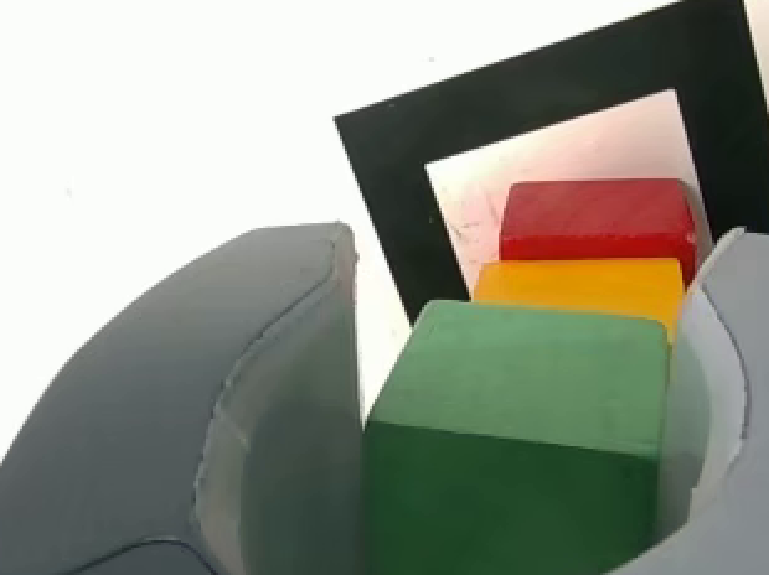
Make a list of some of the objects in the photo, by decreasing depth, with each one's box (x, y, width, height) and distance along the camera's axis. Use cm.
1. red block: [499, 178, 198, 105], 21.0 cm
2. yellow block: [474, 258, 211, 82], 18.4 cm

